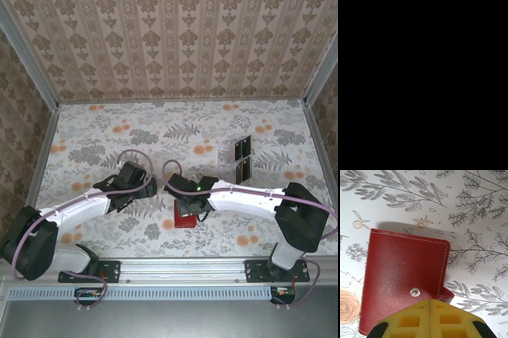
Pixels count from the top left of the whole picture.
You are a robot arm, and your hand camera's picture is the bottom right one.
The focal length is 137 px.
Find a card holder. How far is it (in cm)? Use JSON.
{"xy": [403, 275], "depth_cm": 12.6}
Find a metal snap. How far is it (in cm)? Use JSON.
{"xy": [415, 291], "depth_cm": 12.9}
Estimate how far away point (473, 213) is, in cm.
13.8
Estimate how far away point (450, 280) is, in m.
0.146
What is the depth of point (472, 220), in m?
0.139
